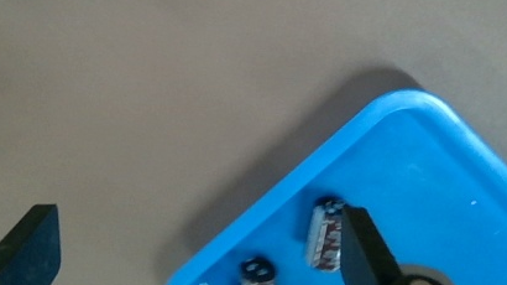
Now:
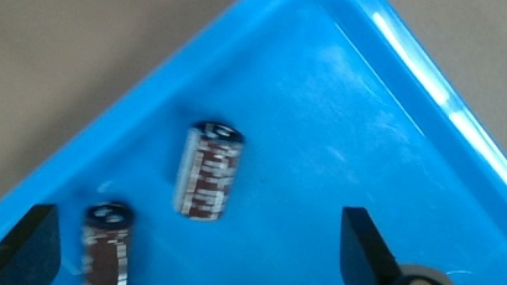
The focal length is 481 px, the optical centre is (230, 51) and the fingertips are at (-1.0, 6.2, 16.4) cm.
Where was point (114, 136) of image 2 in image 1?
[266, 220]
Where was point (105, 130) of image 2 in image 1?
[260, 216]
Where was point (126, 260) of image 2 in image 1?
out of view
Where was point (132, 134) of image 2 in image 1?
[277, 215]
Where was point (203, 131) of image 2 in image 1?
[325, 208]
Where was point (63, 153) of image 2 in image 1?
[229, 232]
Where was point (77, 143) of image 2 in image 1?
[239, 225]
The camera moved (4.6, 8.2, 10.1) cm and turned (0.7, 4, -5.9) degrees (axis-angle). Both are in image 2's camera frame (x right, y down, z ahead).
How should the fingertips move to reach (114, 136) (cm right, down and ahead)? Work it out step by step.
Match in image 1: (266, 220)
Lens distortion: small
With the camera's turn undone = (266, 220) rotated by (-0.7, -4, 5.9) degrees = (215, 227)
Shift in x = 215 - 114 = 101 px
Pixels from centre = 215 - 230 = -15 px
Depth = (focal length * move right - pixels from centre * move ahead) / shift = (481 * 4.6 - (-15) * 10.1) / 101 = (2212.6 - (-151.5)) / 101 = 2364.1 / 101 = 23.4 cm
Right of the camera = (x - centre x) * depth / focal length = (114 - 230) * 23.4 / 481 = -5.6 cm
Down from the camera = (y - centre y) * depth / focal length = (136 - 51) * 23.4 / 481 = 4.1 cm
From the fingertips = (right, down, depth) - fingertips = (-5.6, 4.1, 23.4) - (-1.0, 6.2, 16.4) = (-4.6, -2.1, 7.0) cm
Is that point where the fingertips would close? no
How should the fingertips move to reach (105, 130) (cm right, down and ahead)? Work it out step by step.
Match in image 1: (260, 216)
Lens distortion: small
With the camera's turn undone = (260, 216) rotated by (-0.7, -4, 5.9) degrees = (209, 223)
Shift in x = 209 - 105 = 104 px
Pixels from centre = 209 - 230 = -21 px
Depth = (focal length * move right - pixels from centre * move ahead) / shift = (481 * 4.6 - (-21) * 10.1) / 104 = (2212.6 - (-212.1)) / 104 = 2424.7 / 104 = 23.3 cm
Right of the camera = (x - centre x) * depth / focal length = (105 - 230) * 23.3 / 481 = -6.1 cm
Down from the camera = (y - centre y) * depth / focal length = (130 - 51) * 23.3 / 481 = 3.8 cm
From the fingertips = (right, down, depth) - fingertips = (-6.1, 3.8, 23.3) - (-1.0, 6.2, 16.4) = (-5.1, -2.4, 6.9) cm
Is that point where the fingertips would close? no
